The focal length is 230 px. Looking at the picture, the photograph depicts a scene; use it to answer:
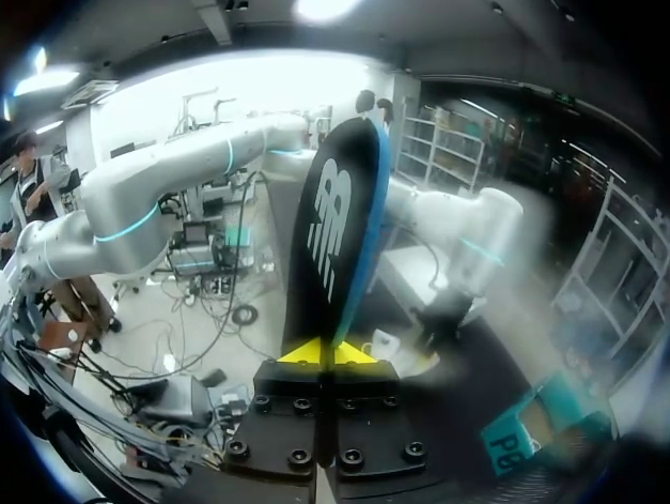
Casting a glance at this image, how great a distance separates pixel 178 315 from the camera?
1.45m

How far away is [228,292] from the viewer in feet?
5.64

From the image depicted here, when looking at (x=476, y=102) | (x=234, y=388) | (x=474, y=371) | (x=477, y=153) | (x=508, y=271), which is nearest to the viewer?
(x=474, y=371)

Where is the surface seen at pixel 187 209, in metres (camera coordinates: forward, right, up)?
(1.779, -1.388, 0.411)

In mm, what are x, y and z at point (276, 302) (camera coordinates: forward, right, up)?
(1697, -460, -392)

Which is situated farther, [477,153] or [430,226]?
[477,153]

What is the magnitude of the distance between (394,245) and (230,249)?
1591 millimetres

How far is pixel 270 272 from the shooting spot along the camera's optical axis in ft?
6.46

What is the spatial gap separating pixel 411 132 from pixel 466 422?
18.322ft

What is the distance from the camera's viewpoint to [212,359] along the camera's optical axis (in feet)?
3.99

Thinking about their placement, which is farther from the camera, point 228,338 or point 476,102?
point 476,102

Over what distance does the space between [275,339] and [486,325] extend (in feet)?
4.18

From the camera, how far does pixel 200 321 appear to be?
1450 millimetres

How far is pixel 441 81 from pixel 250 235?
544.0 centimetres

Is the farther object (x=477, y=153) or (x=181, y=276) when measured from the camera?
(x=477, y=153)

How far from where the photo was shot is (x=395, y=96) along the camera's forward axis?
414.1 centimetres

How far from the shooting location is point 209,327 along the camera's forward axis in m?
1.42

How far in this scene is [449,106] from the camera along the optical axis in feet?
13.25

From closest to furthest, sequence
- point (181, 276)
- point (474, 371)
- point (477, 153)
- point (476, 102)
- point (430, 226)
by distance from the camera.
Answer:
point (430, 226) → point (474, 371) → point (181, 276) → point (477, 153) → point (476, 102)

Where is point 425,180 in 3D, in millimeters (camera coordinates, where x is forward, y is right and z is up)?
(4182, 1851, 1462)

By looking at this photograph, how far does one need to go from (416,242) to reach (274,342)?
1.10 meters

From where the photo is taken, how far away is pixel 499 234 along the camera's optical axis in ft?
1.01

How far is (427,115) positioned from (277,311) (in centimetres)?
528.2
